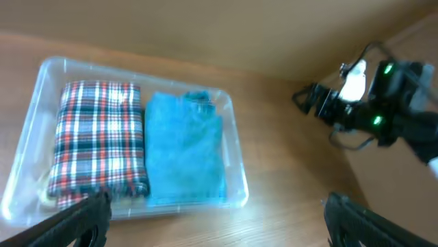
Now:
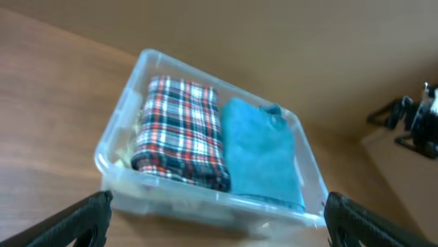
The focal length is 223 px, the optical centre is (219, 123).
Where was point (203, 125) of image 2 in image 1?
[120, 137]
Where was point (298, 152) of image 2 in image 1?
[227, 134]
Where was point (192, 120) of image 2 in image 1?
[107, 136]
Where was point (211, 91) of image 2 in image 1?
[131, 90]
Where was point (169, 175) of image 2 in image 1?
hidden
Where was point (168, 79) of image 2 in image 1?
[81, 86]
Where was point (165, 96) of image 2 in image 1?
[77, 114]
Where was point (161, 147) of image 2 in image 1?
[73, 177]
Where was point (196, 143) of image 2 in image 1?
[111, 160]
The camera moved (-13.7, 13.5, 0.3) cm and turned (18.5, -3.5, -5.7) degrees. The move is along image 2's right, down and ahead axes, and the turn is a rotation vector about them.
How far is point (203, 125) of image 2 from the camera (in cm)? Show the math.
Same point in image 1: (120, 137)
Lens distortion: small
Corrected for the turn = (120, 137) rotated by (-18.5, 3.5, 5.7) degrees = (125, 202)
Shift in x = 125 - 203 = -78 px
Pixels from centre = 125 - 219 = -94 px
Depth = (focal length · move right - pixels from centre · move ahead) / shift = (223 · (-13.7) - (-94) · 0.3) / (-78) = (-3055.1 - (-28.2)) / (-78) = -3026.9 / (-78) = 38.8 cm
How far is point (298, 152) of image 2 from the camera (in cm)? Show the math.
Same point in image 1: (227, 134)
Lens distortion: small
Corrected for the turn = (227, 134) rotated by (-18.5, 3.5, 5.7) degrees = (237, 212)
Shift in x = 237 - 298 = -61 px
Pixels from centre = 237 - 219 = 18 px
Depth = (focal length · move right - pixels from centre · move ahead) / shift = (223 · (-13.7) - 18 · 0.3) / (-61) = (-3055.1 - 5.4) / (-61) = -3060.5 / (-61) = 50.2 cm
